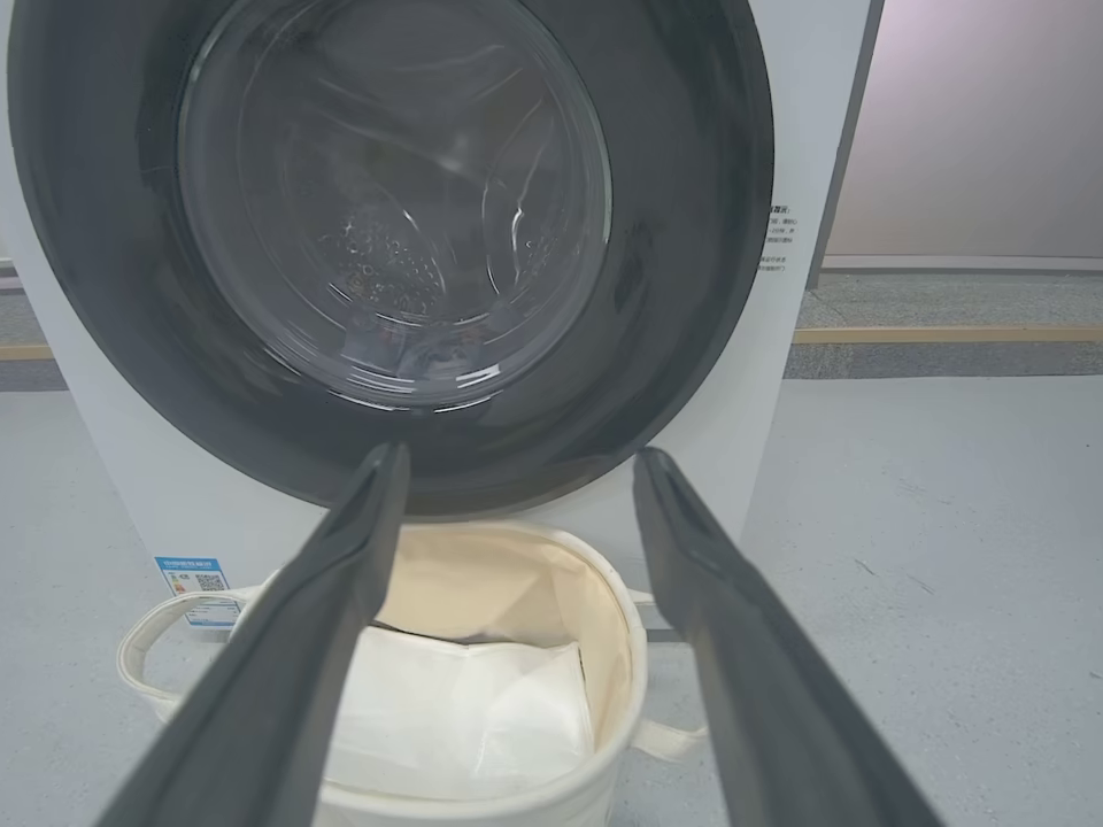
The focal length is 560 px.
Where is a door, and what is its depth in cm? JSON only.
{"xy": [681, 231], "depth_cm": 36.5}
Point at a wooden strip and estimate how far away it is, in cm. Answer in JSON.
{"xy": [1015, 334], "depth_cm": 115.9}
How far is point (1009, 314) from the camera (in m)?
1.206
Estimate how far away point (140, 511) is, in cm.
54.0
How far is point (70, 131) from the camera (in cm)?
34.2
